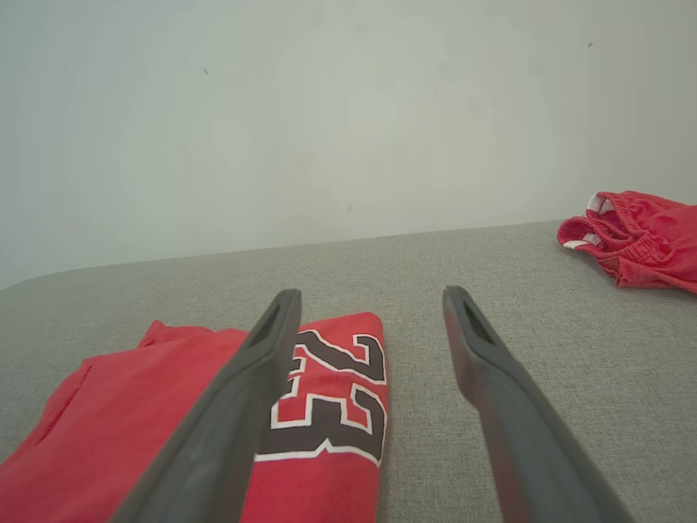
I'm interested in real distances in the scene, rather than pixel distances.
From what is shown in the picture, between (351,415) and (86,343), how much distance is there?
27.0 centimetres

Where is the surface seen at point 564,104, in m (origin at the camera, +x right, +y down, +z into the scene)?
(0.332, -0.242, 0.535)

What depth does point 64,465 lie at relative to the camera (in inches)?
6.60

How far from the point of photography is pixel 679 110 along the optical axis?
0.51m

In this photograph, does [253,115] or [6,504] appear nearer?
[6,504]

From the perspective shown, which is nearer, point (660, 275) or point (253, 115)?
point (660, 275)

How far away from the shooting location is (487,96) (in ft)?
1.80

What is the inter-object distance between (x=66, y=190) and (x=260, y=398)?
821 mm

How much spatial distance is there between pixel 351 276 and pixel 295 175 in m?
0.33

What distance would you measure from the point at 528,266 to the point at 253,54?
50.4 cm

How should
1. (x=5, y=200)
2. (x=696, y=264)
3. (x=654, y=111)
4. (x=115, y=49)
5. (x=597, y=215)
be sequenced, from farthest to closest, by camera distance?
(x=5, y=200) → (x=115, y=49) → (x=654, y=111) → (x=597, y=215) → (x=696, y=264)

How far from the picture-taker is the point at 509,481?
0.06 meters

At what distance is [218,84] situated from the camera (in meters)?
0.60

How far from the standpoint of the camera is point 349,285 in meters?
0.35

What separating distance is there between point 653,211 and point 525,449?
0.39 metres

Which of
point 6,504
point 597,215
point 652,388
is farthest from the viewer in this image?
point 597,215

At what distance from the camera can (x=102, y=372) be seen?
0.24 meters

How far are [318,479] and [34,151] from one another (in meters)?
0.81

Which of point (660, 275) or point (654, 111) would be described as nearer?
point (660, 275)

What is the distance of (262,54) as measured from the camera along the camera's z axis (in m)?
0.57

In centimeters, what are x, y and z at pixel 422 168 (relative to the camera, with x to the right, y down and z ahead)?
(12.5, -15.8, 60.7)

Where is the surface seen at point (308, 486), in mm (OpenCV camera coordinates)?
(-17, 92, 142)

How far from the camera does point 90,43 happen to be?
0.59 m
